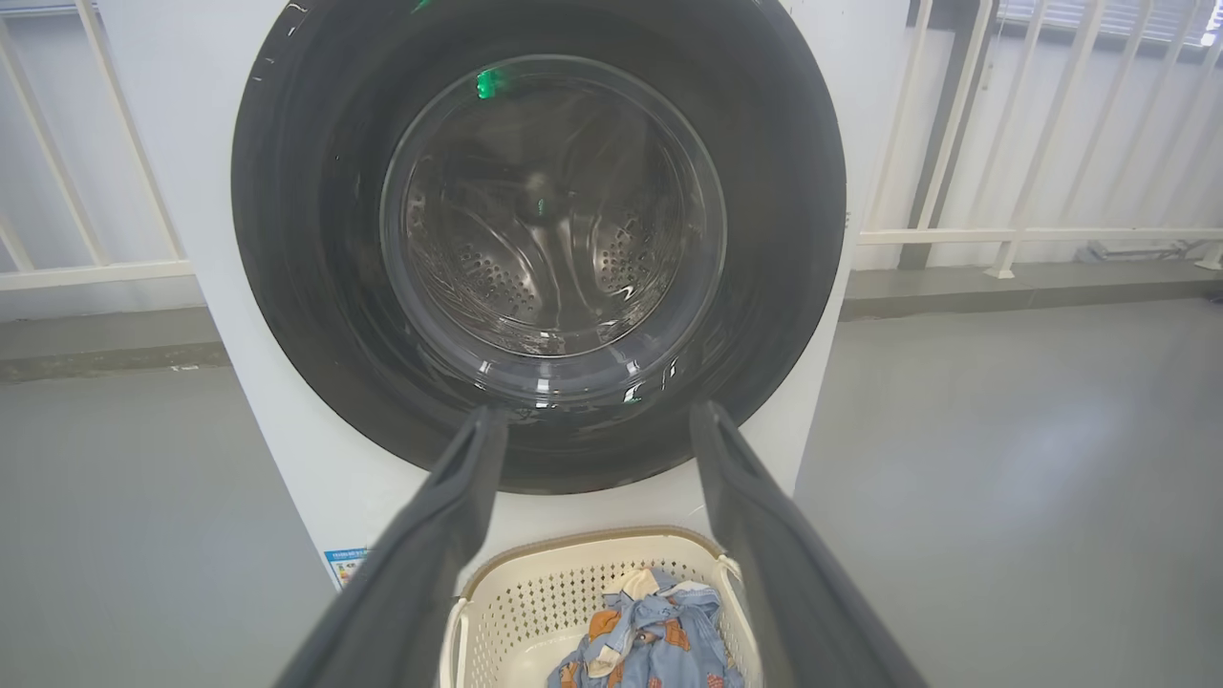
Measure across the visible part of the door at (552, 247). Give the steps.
Real size ≈ 46.7 cm
Edge pixels: (239, 247), (841, 247)
Size in the image = 841 − 239 = 602 px
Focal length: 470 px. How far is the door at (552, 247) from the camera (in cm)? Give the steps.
Distance from the camera = focal length × real size ÷ size in the image = 470 × 46.7 ÷ 602 = 36.5 cm
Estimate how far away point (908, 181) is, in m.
1.359
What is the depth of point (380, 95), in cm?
31.8
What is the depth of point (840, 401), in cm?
99.9
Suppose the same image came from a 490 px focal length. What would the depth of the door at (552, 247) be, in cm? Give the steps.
Distance from the camera = focal length × real size ÷ size in the image = 490 × 46.7 ÷ 602 = 38.0 cm
